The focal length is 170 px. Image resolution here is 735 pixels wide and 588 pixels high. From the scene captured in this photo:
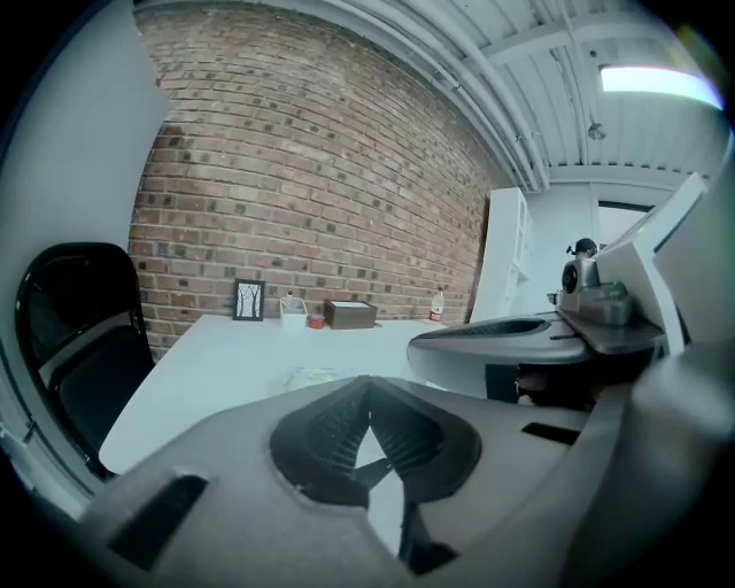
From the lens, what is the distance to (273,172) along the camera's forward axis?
53.3 cm

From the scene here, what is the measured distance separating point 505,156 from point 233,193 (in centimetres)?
259.6

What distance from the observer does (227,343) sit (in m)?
0.39

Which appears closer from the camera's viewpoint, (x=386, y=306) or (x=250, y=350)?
(x=250, y=350)

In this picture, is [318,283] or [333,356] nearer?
[333,356]

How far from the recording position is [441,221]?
1025mm

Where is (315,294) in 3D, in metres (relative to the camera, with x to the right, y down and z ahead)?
(-0.223, 0.012, 0.722)

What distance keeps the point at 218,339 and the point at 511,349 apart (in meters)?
0.60

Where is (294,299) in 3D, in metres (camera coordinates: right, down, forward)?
(-0.294, 0.030, 0.669)

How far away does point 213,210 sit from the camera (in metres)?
0.46

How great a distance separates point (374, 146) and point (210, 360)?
1.04 m

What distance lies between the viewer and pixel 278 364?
376 millimetres

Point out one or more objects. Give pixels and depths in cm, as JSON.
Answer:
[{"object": "wet wipe pack", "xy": [301, 378], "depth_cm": 25.8}]

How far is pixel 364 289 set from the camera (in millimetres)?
840

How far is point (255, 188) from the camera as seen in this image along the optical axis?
51.7 centimetres

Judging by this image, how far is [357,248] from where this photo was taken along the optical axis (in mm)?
776

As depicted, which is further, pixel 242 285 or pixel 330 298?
pixel 330 298

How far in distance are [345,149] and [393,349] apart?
85.6 cm
